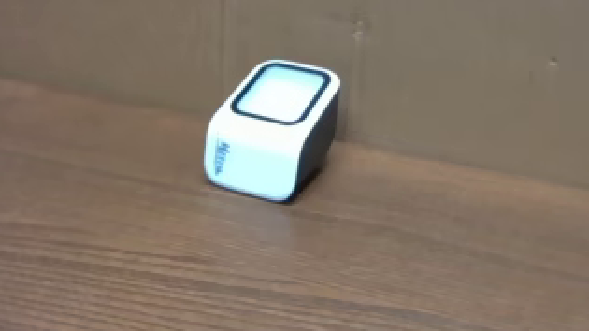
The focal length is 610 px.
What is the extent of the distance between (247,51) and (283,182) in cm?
20.6

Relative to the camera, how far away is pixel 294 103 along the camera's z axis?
544 mm

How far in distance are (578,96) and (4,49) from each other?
673 millimetres

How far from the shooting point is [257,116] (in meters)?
0.534

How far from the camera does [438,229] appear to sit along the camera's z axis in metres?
0.502

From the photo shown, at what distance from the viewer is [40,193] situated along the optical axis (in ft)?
1.723

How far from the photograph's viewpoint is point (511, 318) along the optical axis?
15.77 inches

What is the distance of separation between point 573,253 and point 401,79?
24.2cm

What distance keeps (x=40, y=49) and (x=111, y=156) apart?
247 mm

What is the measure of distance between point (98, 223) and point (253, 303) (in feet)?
0.518

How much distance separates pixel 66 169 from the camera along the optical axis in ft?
1.872

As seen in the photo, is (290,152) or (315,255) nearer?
(315,255)

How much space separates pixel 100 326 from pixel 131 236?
0.103 meters

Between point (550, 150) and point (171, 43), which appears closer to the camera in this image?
point (550, 150)

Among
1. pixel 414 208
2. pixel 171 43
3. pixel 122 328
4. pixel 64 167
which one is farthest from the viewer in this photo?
pixel 171 43

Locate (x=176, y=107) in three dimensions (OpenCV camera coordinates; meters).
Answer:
(-0.136, -0.068, 0.724)

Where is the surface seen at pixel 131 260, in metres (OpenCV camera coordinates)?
(-0.115, 0.068, 0.443)

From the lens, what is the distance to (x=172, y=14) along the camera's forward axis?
2.237ft

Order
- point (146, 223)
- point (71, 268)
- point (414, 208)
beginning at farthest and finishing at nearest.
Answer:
point (414, 208), point (146, 223), point (71, 268)

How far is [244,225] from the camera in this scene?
495mm

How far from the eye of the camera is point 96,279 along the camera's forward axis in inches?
16.67

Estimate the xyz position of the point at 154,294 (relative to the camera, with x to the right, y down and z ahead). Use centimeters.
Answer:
(-9.2, 8.5, 41.1)

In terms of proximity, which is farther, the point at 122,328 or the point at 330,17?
the point at 330,17
